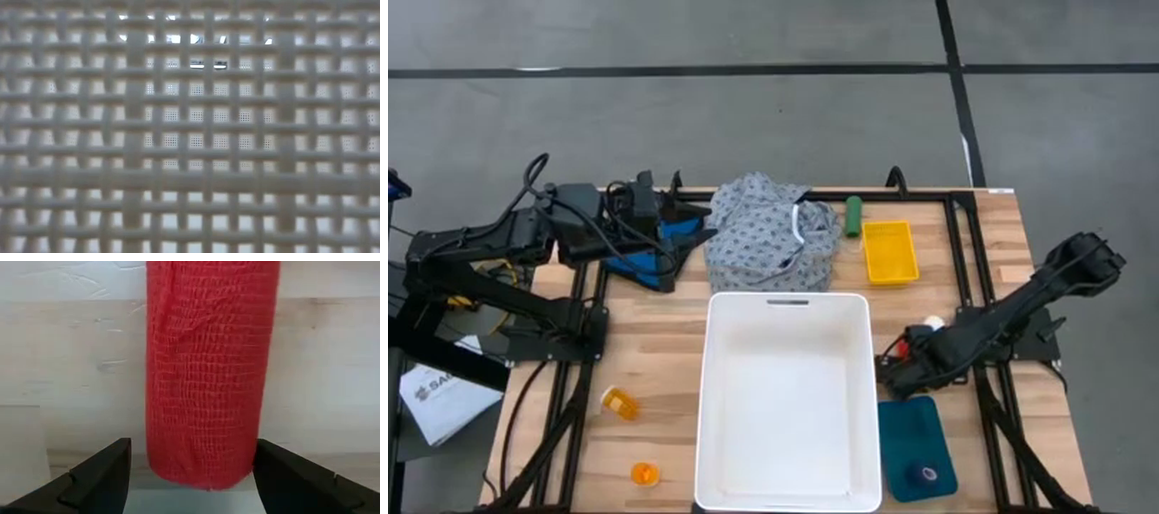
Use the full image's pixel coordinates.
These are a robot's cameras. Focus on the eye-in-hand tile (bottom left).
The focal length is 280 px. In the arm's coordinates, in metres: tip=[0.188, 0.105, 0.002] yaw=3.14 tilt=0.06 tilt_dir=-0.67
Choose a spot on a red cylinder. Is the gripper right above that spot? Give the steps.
Red cylinder: pixel (213, 356)
Going straight down, the gripper lands at: (192, 449)
Gap right in the image ≈ 0.004 m
Gap up in the image ≈ 0.038 m
Image right, in the arm's axes = (cos(yaw), sin(yaw)) = (cos(3.14), sin(3.14)) = (-1.000, 0.002)
Image up, in the arm's axes = (-sin(yaw), cos(yaw)) = (-0.002, -1.000)
Move = gap right × image right + gap up × image up = 0.004 × (-1.000, 0.002) + 0.038 × (-0.002, -1.000) = (-0.004, -0.038) m
Target = tip + move = (0.188, 0.105) + (-0.004, -0.038) = (0.184, 0.067) m
Distance to move = √((-0.004)² + (-0.038)²) = 0.038 m
Lined up (within 0.02 m)? 0.038 ≥ 0.02, so no
